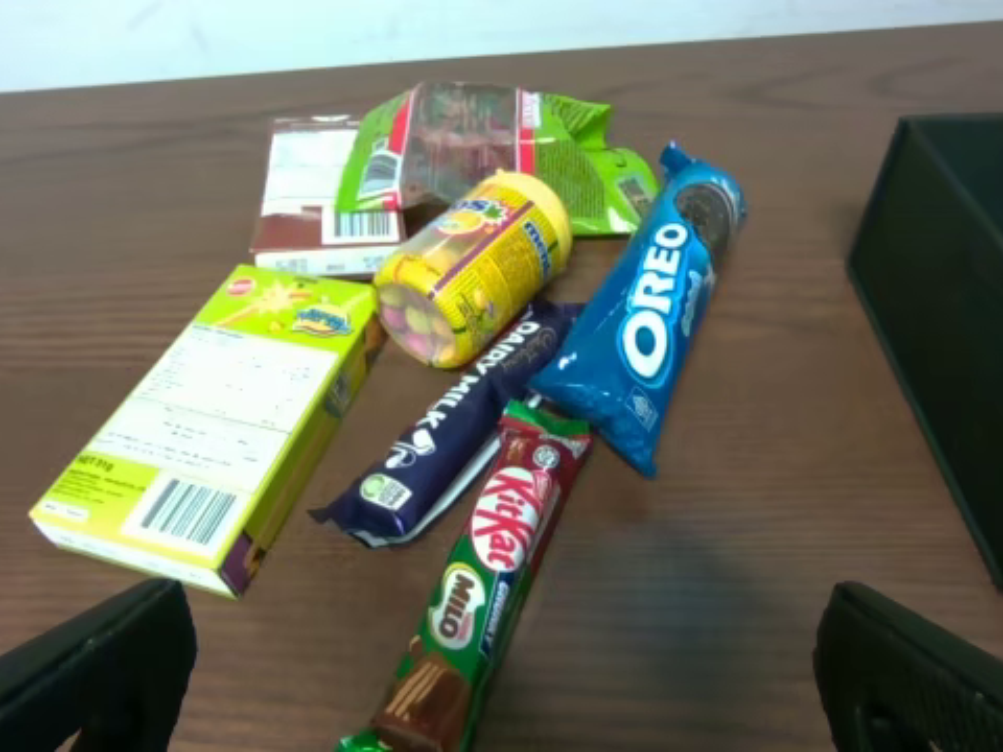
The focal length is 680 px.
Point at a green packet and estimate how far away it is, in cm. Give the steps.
Pixel: (454, 132)
Opposite edges: (355, 141), (650, 172)
Span in the image = sqrt((650 - 355)^2 + (172 - 141)^2) = 297 px
Real span: about 17.0 cm
Depth = focal length * real span / span in the image = 680 * 17.0 / 297 = 38.9 cm
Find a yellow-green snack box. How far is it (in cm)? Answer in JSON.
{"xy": [170, 500], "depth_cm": 23.9}
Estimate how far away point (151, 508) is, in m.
0.237
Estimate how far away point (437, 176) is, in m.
0.363
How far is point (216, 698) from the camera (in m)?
0.217
